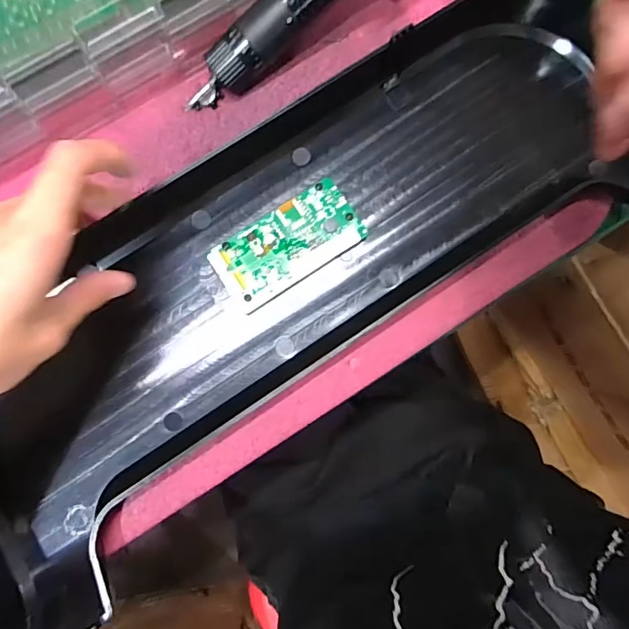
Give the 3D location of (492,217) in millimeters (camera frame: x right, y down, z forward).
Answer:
(113, -63, 313)

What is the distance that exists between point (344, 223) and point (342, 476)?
262 mm

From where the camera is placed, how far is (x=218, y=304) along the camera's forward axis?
306 mm

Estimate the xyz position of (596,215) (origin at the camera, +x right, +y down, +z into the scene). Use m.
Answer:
(0.185, -0.066, 0.324)

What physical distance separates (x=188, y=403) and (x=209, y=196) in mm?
135

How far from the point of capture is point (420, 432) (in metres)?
0.478

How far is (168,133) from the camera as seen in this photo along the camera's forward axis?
0.325 meters

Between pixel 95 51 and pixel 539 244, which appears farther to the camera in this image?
pixel 539 244

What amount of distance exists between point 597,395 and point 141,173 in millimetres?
680

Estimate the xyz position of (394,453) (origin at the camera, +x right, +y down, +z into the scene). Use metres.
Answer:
(0.073, 0.129, 0.469)

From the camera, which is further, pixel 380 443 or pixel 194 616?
pixel 194 616

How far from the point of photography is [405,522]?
0.431 meters

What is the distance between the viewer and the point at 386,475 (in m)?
0.458

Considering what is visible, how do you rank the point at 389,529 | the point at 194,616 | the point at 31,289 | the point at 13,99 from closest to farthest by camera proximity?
the point at 31,289 < the point at 13,99 < the point at 389,529 < the point at 194,616

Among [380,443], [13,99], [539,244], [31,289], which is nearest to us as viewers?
[31,289]

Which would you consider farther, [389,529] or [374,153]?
[389,529]

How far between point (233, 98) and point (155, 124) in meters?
0.059

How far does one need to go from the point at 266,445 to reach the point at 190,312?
0.314ft

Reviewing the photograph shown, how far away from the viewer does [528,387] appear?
2.798ft

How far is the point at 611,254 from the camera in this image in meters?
0.533

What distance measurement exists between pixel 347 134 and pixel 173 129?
121 millimetres

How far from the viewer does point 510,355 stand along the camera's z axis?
0.861 m

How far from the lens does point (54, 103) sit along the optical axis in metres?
0.292
